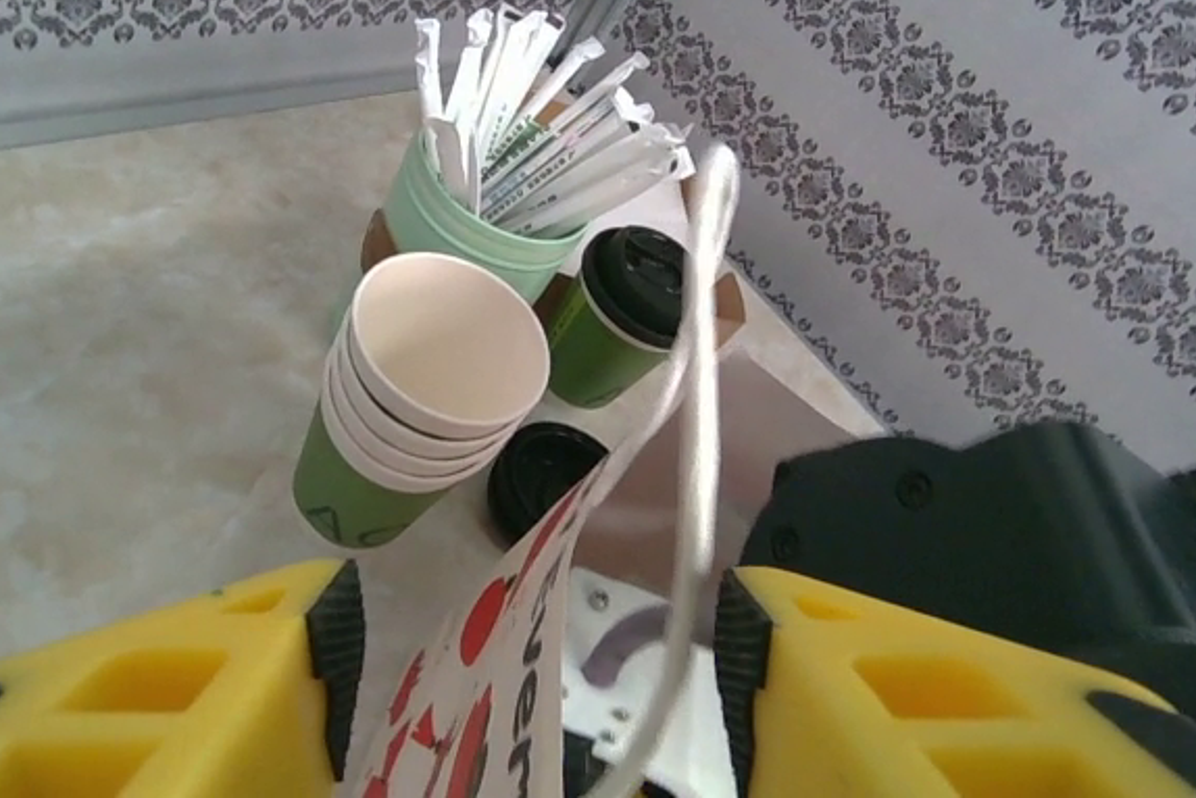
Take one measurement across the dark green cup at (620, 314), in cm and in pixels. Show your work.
Real size ≈ 12.3 cm
Opposite edges: (577, 404), (660, 234)
Apparent size = √((660 − 577)² + (404 − 234)²) = 189 px
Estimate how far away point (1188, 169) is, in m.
0.59
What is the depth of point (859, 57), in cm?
71.9
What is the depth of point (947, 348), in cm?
74.2
